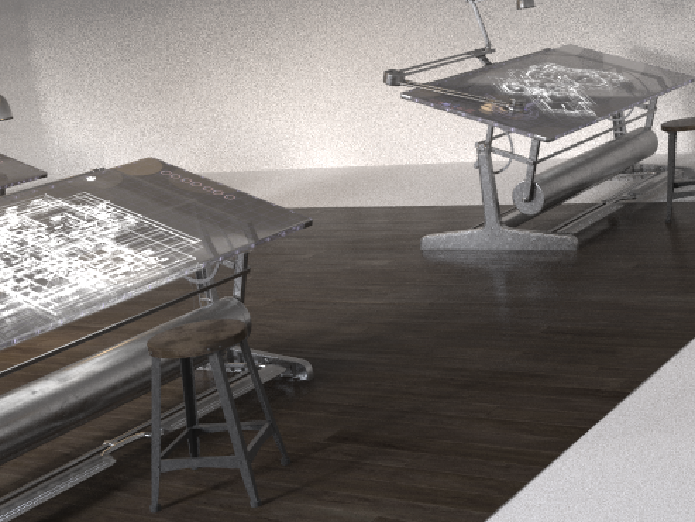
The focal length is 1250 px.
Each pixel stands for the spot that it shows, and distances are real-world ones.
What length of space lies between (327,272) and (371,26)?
377 centimetres

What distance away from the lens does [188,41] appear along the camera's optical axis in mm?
11284

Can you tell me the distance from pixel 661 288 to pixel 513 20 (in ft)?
13.8

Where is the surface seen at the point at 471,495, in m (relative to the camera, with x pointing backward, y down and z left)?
(-3.75, 0.70, -0.37)

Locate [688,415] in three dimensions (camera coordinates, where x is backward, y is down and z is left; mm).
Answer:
(-4073, 505, -1118)

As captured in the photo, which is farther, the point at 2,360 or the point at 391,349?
the point at 2,360

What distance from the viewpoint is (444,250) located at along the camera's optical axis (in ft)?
22.8

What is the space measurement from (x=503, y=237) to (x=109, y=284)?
291cm

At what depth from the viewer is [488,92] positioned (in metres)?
6.89

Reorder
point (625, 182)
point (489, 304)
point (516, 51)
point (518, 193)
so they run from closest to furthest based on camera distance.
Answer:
point (489, 304) → point (518, 193) → point (625, 182) → point (516, 51)

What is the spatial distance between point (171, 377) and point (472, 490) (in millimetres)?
1719

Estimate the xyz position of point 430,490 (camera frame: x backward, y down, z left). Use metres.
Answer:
(-3.84, 0.69, -0.25)

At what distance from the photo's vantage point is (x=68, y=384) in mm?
4389

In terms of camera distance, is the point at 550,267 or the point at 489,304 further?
the point at 550,267

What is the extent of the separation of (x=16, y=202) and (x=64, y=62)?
306 inches

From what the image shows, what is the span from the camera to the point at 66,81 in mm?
12377

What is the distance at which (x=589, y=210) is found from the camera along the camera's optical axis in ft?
23.3

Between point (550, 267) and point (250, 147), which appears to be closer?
point (550, 267)

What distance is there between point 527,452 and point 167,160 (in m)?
8.32

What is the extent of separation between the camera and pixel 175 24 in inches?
446

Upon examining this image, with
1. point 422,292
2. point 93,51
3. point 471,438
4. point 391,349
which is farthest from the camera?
point 93,51

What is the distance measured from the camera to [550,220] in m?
7.25

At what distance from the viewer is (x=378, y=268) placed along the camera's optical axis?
676cm
